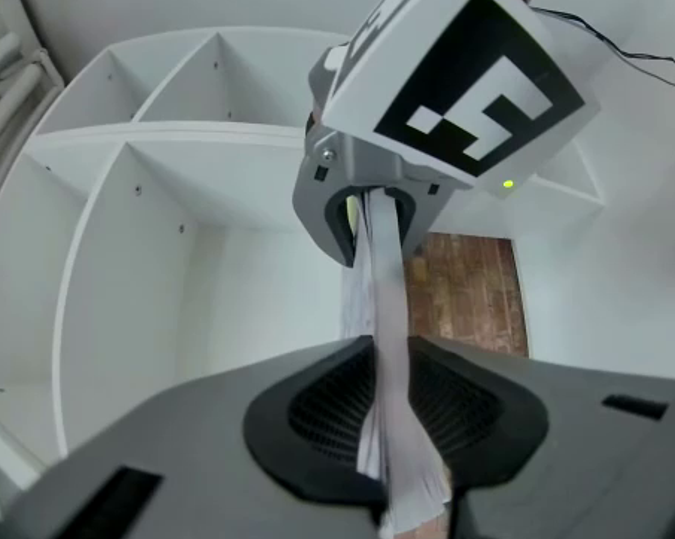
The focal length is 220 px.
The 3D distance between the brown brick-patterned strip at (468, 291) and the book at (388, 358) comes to 50.5 centimeters.
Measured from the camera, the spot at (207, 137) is 21.4 centimeters away.
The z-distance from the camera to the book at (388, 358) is 11.6 centimeters.
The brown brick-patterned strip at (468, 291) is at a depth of 51.8 centimeters.
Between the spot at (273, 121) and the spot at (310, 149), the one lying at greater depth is the spot at (273, 121).
